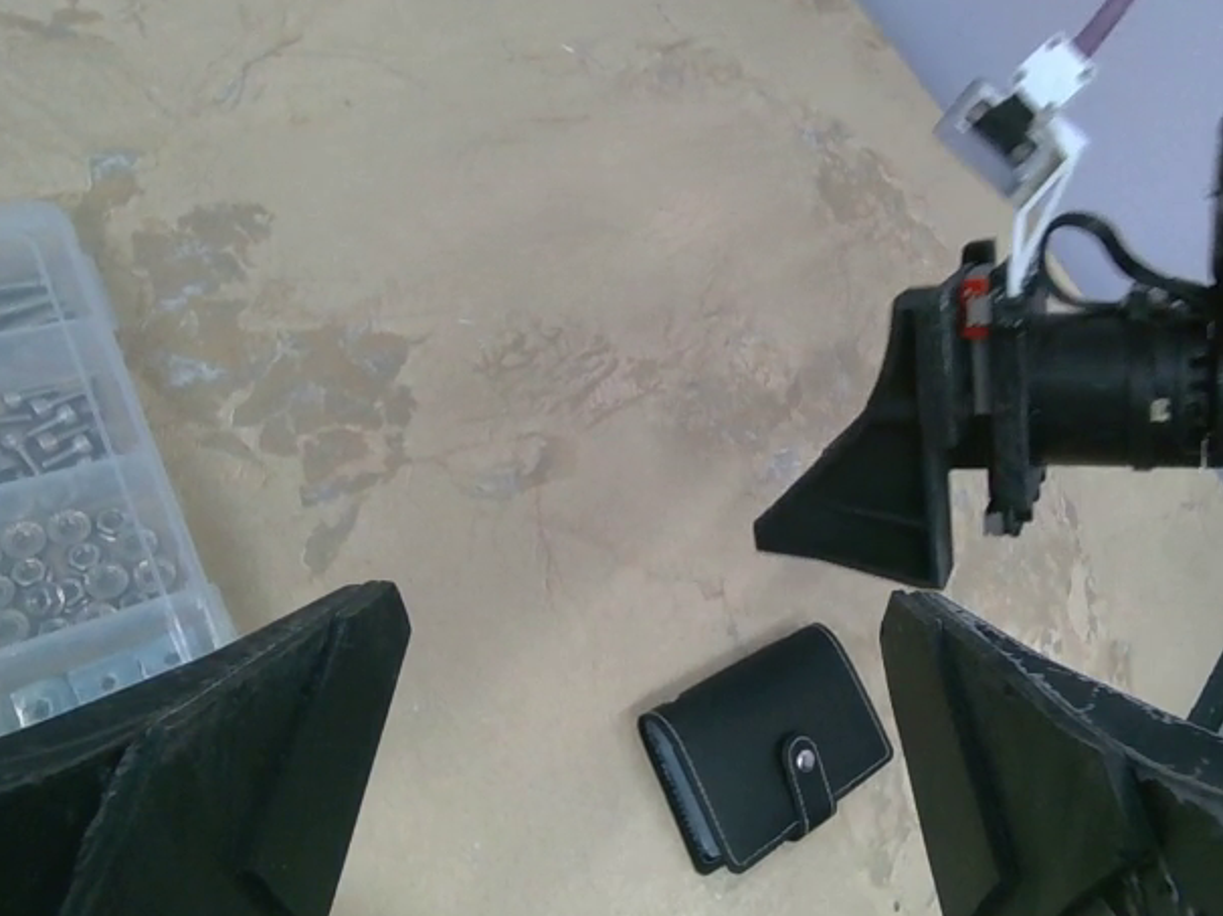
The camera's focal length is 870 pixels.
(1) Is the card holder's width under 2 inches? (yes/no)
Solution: no
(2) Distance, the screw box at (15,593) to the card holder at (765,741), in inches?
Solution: In the real scene, the screw box at (15,593) and the card holder at (765,741) are separated by 11.1 inches, point to point.
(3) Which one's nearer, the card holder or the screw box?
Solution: Of the screw box and the card holder, the one nearer the lens is the screw box.
